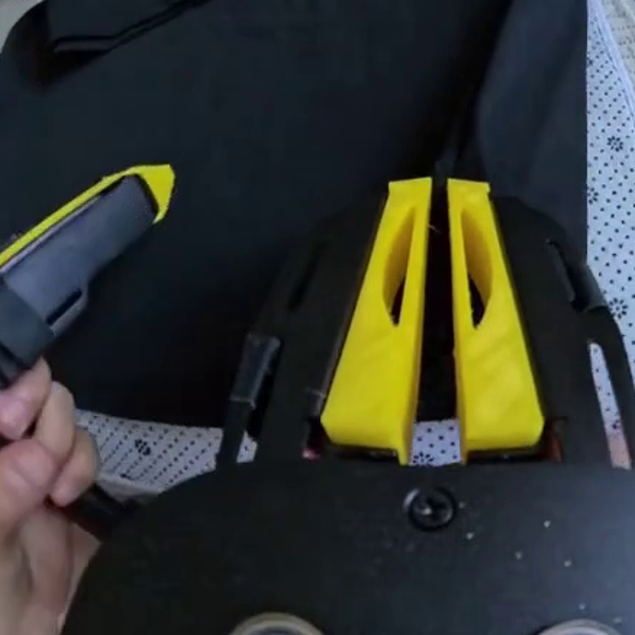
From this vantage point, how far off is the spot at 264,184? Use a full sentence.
In camera coordinates, the spot at 264,184 has a depth of 8.7 in.
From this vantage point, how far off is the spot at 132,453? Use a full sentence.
In camera coordinates, the spot at 132,453 has a depth of 9.8 in.
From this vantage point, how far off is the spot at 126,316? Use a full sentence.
In camera coordinates, the spot at 126,316 has a depth of 9.4 in.
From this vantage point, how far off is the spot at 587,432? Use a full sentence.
In camera coordinates, the spot at 587,432 has a depth of 2.2 in.
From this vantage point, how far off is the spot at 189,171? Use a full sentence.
In camera coordinates, the spot at 189,171 has a depth of 9.3 in.
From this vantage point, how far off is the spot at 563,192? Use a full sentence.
In camera coordinates, the spot at 563,192 has a depth of 6.5 in.
